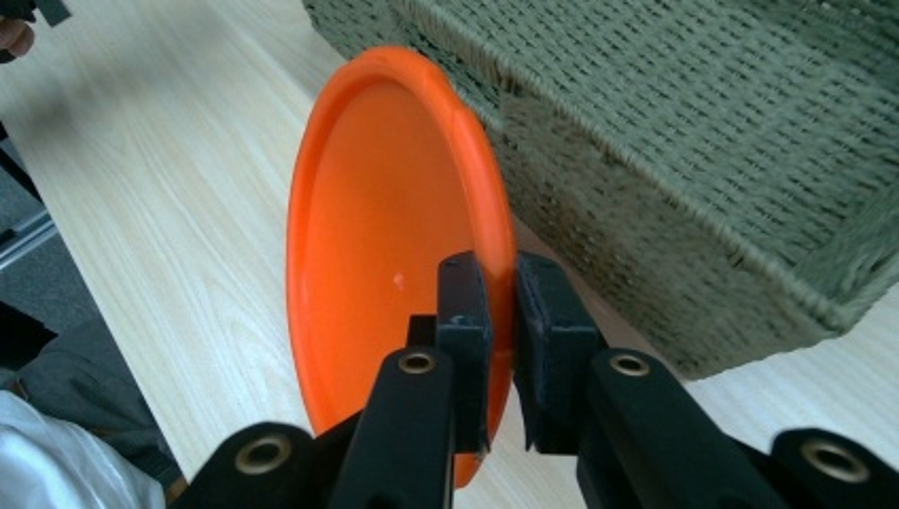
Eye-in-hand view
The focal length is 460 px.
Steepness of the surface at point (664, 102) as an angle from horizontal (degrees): 1
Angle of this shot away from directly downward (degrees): 22
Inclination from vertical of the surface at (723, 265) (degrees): 4
